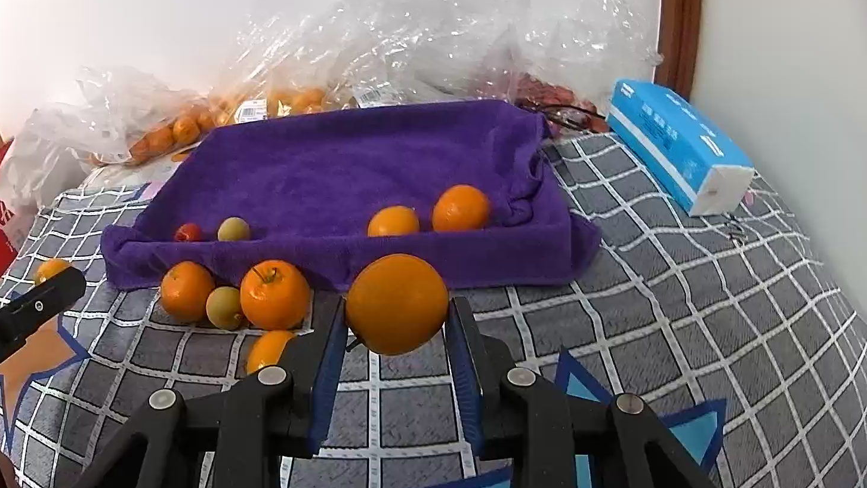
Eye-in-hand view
If a person described the small red fruit at <188, 231> as being to the left of the rounder orange at <397, 301> here, did they get it right?
yes
Were both items moved onto the same ray from the camera without changing their distances, which would be the occluded one, the rounder orange at <397, 301> or the small red fruit at <188, 231>?
the small red fruit
Should I advise someone starting from the rounder orange at <397, 301> to search to the right in the image for the small red fruit at <188, 231>?
no
